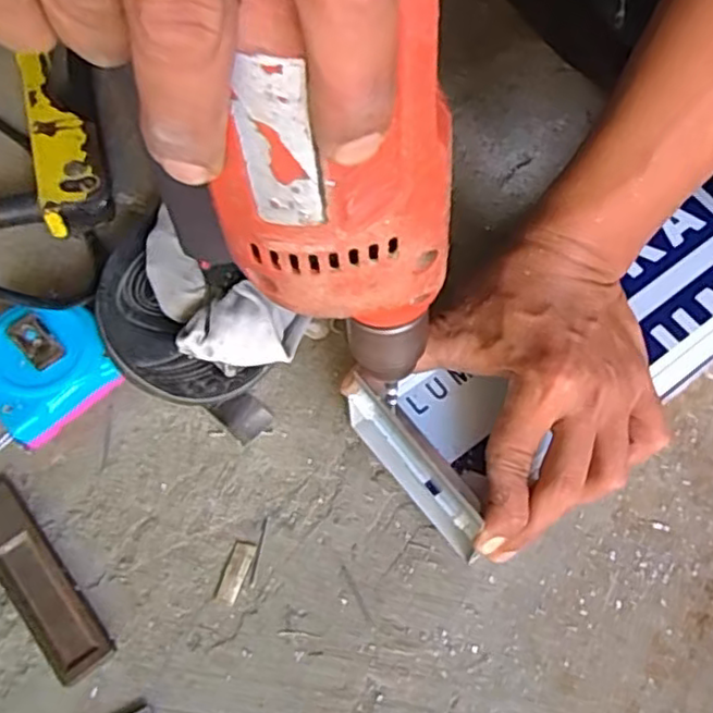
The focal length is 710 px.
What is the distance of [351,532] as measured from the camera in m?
0.378

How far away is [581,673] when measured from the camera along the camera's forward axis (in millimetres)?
338

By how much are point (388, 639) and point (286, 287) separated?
20.5cm

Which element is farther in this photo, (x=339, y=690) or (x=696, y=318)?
(x=696, y=318)

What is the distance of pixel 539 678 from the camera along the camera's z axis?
1.110ft

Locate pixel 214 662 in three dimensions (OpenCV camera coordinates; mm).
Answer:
(-69, 153, 350)

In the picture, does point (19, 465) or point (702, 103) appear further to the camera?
point (19, 465)

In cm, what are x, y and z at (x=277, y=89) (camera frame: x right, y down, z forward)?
(-1.8, -6.1, 17.5)

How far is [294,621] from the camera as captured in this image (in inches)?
14.09

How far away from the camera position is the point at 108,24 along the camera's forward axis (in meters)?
0.165

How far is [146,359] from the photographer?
1.259ft

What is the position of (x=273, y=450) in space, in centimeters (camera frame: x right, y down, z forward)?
(-4.5, 5.3, 40.0)

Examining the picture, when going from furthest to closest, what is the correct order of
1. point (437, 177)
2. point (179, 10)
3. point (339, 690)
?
point (339, 690) > point (437, 177) > point (179, 10)

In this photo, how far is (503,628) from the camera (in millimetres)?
350

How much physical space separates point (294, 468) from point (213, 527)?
0.172ft

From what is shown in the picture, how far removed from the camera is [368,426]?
0.396 metres

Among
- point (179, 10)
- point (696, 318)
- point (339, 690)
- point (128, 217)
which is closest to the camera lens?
point (179, 10)

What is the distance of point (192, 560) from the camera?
37.5cm

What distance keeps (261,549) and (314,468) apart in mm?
52

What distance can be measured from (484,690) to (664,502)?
14.3 cm

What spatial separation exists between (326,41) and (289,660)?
292mm

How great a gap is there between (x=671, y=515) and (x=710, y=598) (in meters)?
0.047

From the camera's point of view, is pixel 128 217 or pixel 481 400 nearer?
pixel 481 400
